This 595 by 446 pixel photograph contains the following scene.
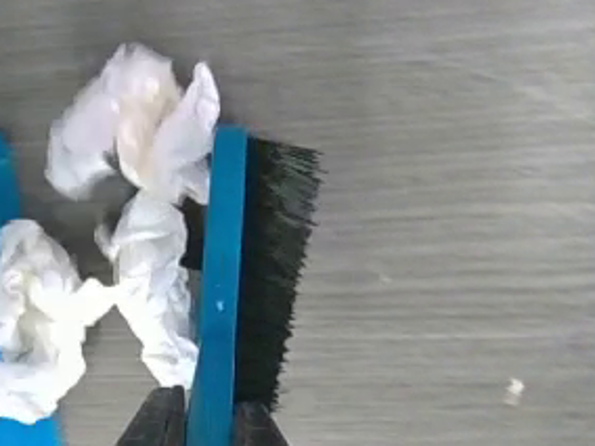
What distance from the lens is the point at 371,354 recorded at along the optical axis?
0.248 m

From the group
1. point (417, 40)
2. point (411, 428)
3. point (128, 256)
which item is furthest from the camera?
point (411, 428)

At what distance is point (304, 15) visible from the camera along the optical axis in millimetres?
222

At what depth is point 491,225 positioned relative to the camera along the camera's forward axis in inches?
9.30

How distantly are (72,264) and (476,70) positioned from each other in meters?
0.125

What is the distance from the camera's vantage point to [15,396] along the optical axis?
9.42 inches

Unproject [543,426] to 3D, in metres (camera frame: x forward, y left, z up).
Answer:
(0.253, -0.075, -0.062)

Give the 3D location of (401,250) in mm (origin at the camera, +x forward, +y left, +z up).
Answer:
(239, -29, -8)

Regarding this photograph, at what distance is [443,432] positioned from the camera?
0.254 metres

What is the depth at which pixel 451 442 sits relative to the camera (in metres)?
0.255

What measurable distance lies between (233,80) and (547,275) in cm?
10.4

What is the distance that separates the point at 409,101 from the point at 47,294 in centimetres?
11.4

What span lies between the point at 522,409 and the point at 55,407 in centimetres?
14.7

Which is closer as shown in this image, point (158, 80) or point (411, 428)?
point (158, 80)

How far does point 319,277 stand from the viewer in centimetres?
24.1

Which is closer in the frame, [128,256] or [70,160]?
[128,256]

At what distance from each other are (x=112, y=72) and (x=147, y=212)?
0.042 meters

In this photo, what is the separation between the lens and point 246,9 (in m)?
0.222

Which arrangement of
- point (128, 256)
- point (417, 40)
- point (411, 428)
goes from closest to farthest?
point (128, 256), point (417, 40), point (411, 428)

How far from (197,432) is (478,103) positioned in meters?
0.140

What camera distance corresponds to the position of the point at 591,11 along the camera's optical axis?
221 millimetres

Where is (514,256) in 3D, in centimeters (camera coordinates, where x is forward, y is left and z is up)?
(23.8, -6.1, -1.0)

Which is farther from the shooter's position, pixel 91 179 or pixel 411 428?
pixel 411 428
